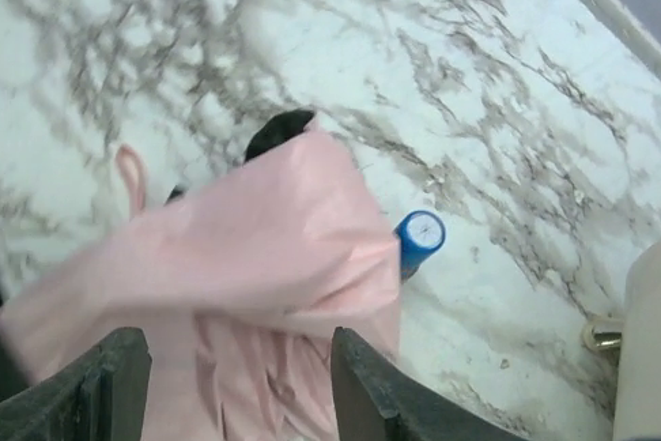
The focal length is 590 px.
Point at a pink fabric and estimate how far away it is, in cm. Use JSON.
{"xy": [252, 267], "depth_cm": 24.1}
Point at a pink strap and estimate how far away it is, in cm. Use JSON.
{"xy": [132, 169], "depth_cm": 41.1}
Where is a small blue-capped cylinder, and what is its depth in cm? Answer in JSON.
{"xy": [420, 233], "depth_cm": 35.1}
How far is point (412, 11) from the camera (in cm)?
48.6
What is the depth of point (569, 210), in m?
0.443
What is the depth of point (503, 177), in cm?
44.5
